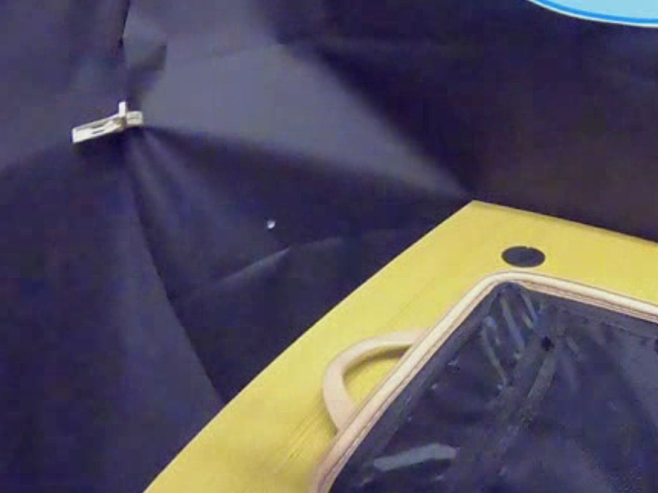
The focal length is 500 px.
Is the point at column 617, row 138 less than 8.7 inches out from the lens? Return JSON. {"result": false}
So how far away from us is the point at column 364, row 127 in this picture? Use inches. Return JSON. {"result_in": 28.4}
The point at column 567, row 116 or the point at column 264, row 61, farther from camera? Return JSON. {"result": "point at column 264, row 61"}
